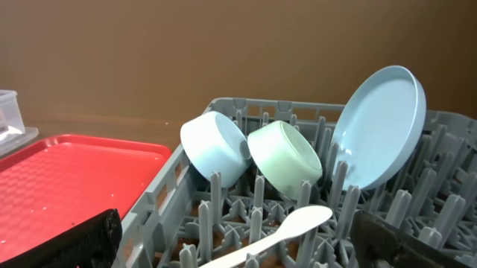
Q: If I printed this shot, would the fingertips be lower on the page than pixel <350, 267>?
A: no
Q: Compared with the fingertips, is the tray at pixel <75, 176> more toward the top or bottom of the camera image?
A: top
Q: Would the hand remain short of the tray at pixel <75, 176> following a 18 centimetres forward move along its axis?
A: yes
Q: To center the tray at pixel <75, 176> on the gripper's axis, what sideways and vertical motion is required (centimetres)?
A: 28.5 left, then 17.3 down
